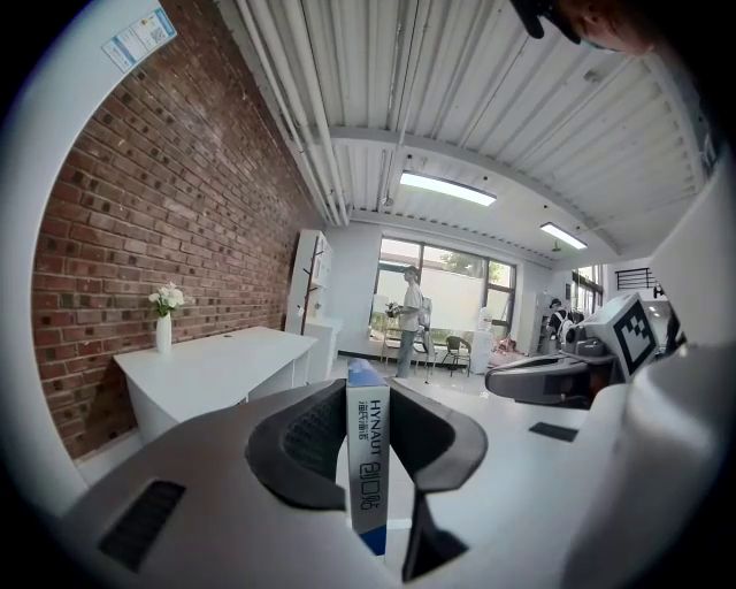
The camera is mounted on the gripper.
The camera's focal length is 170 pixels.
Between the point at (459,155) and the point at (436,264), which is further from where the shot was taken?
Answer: In terms of distance to the camera, between the point at (436,264) and the point at (459,155) the larger belongs to the point at (436,264).
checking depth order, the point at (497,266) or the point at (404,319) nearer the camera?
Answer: From the camera's viewpoint, the closer of the point at (497,266) and the point at (404,319) is the point at (404,319).
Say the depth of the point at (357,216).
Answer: The camera depth at the point at (357,216) is 317 cm.
